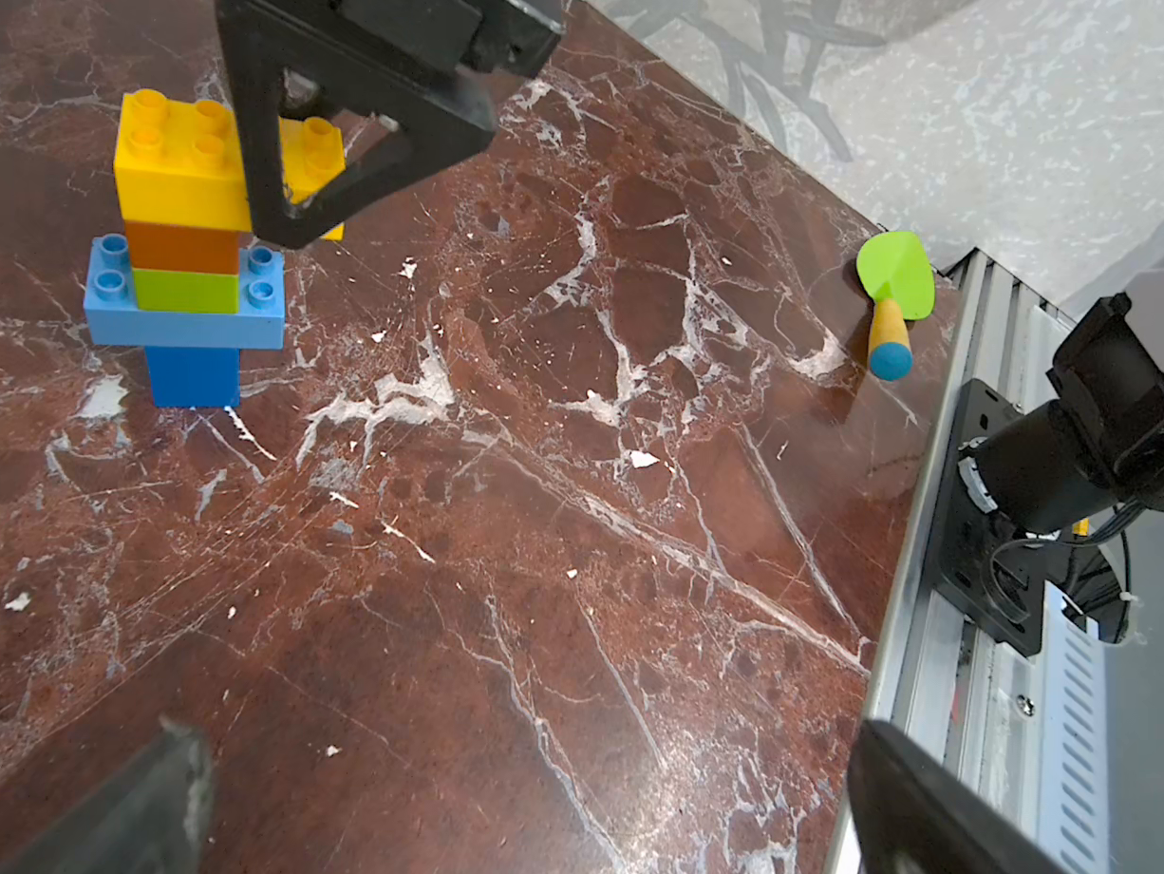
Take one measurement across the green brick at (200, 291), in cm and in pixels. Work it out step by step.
True span ≈ 3.3 cm
Edge pixels: (134, 288), (238, 294)
Apparent span = √((238 - 134)² + (294 - 288)²) = 104 px
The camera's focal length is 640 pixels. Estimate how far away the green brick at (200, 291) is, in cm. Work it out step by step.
Distance from the camera = focal length × true span / apparent span = 640 × 3.3 / 104 = 20.3 cm
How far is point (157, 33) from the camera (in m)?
0.387
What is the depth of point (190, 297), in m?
0.220
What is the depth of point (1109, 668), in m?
0.375
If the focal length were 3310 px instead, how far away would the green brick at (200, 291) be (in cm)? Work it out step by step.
Distance from the camera = focal length × true span / apparent span = 3310 × 3.3 / 104 = 105.0 cm
